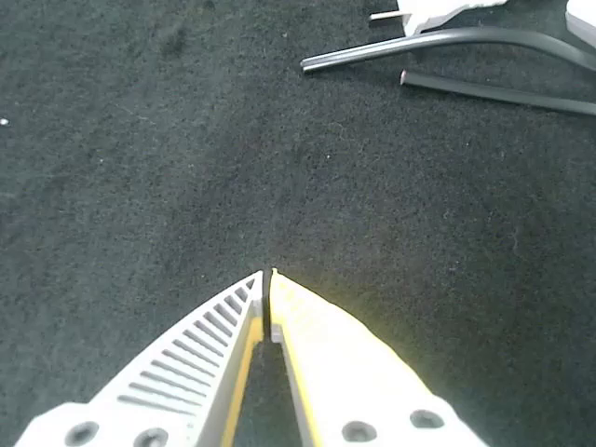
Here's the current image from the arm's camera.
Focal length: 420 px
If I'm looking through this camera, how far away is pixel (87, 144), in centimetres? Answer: About 14.4 cm.
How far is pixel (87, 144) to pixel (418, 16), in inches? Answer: About 4.8 in.
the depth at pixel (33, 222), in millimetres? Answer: About 139 mm.
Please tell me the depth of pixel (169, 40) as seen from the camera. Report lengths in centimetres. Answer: About 15.1 cm.
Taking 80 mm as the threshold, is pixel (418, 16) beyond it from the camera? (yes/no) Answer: Yes.
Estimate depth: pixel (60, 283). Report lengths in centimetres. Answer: About 13.7 cm.
